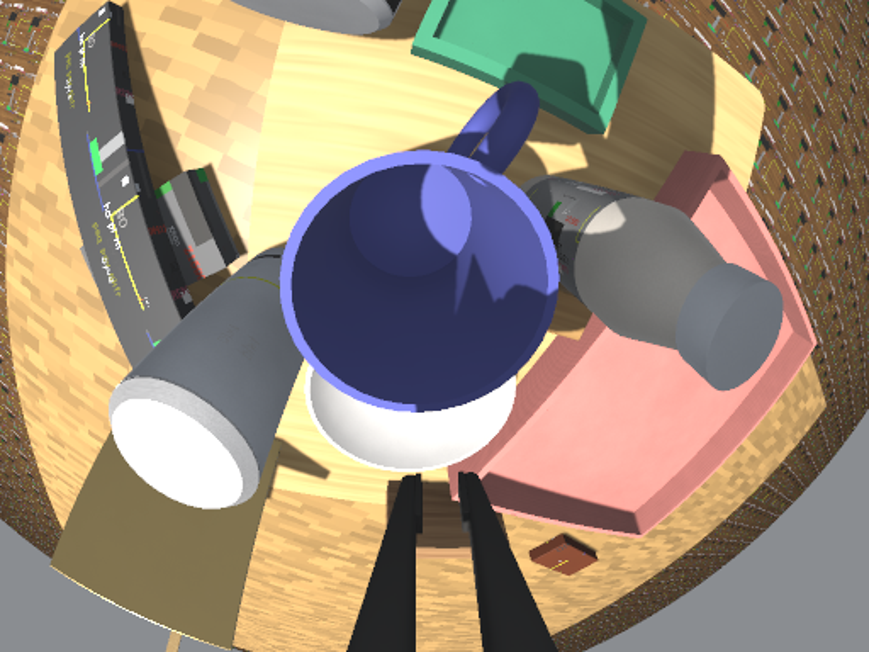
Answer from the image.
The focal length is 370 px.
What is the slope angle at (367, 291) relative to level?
90°
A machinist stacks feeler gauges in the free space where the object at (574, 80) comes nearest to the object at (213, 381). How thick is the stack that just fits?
120 millimetres
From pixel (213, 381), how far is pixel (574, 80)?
207 millimetres
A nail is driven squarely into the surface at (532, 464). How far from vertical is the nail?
0°
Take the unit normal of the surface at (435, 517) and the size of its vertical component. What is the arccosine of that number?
90°
